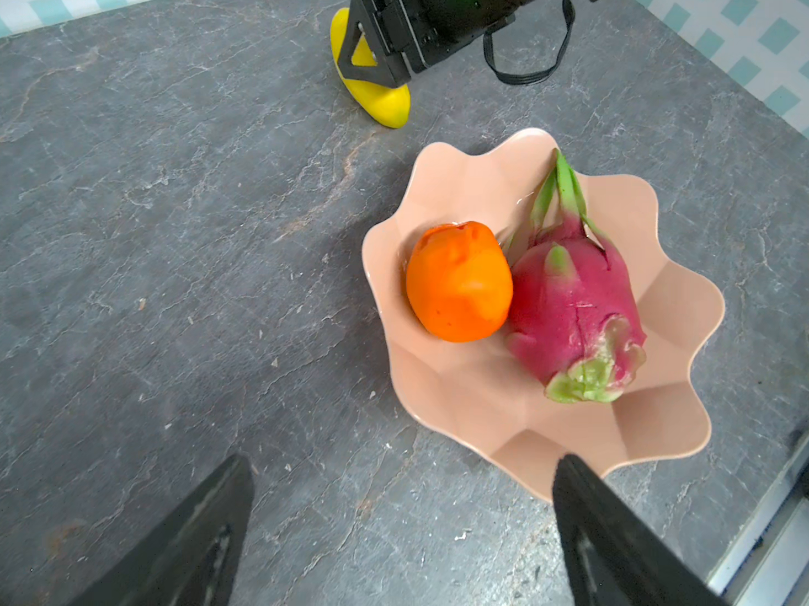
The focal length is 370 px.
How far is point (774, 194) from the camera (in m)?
0.410
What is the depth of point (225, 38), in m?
0.415
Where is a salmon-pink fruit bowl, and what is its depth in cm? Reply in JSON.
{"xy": [466, 390], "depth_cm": 26.0}
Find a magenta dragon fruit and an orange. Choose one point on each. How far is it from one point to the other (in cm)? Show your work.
Magenta dragon fruit: at (576, 339), depth ~ 21.9 cm
Orange: at (458, 274), depth ~ 23.3 cm
Difference in the image plane ~ 7.6 cm
Depth difference = 23.3 - 21.9 = 1.4 cm
Distance = sqrt(difference in the image plane**2 + depth difference**2) = sqrt(7.6**2 + 1.4**2) = 7.7 cm
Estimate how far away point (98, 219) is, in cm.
30.9
